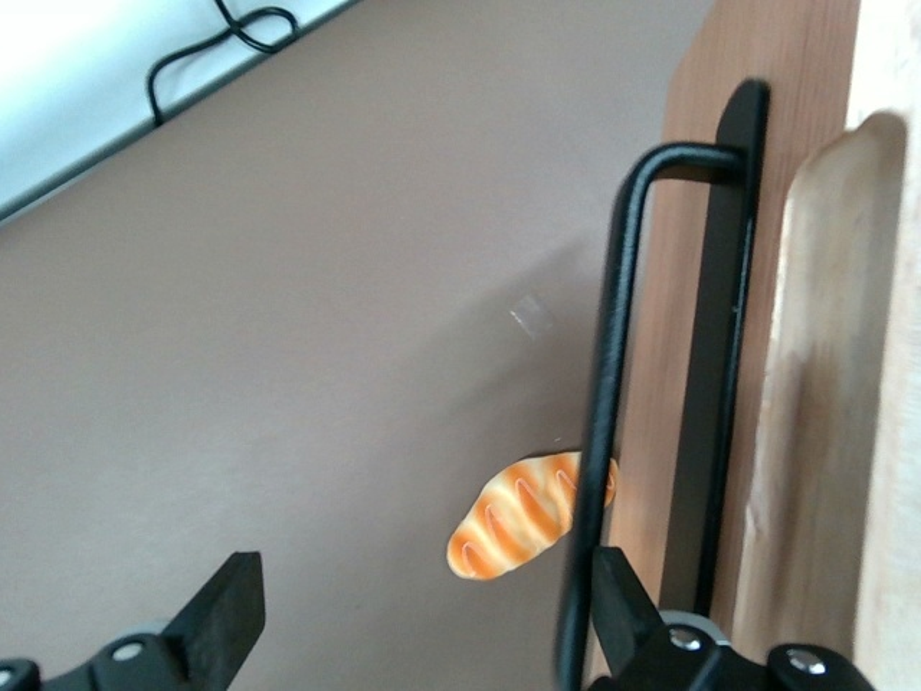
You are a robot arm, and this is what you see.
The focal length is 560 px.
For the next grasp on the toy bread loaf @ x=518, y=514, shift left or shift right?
Right.
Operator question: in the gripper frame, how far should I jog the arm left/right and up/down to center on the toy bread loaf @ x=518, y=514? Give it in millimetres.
Right by 53 millimetres, down by 105 millimetres.
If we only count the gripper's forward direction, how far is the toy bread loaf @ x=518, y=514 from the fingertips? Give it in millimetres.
Roughly 229 millimetres.
